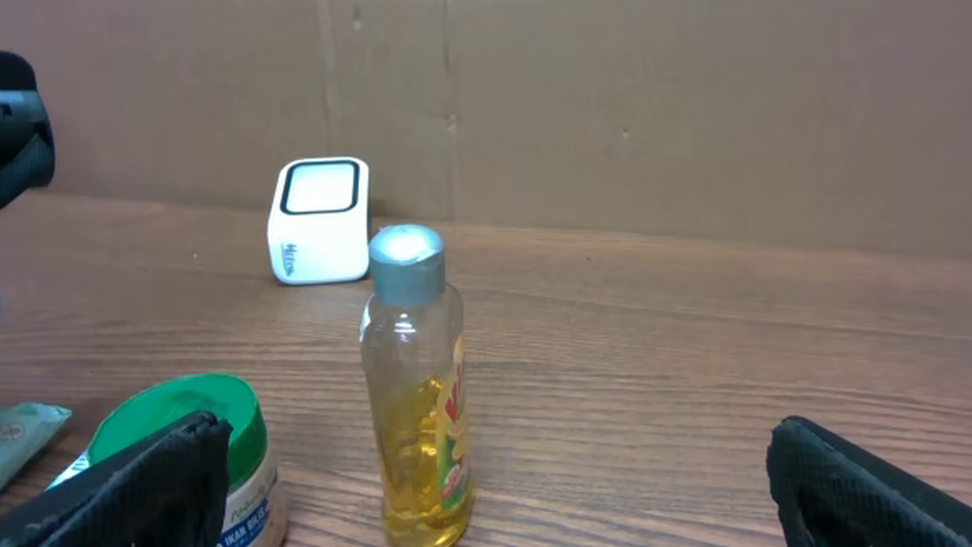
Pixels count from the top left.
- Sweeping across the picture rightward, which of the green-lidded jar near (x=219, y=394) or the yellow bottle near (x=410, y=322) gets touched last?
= the yellow bottle
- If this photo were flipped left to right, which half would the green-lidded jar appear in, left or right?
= right
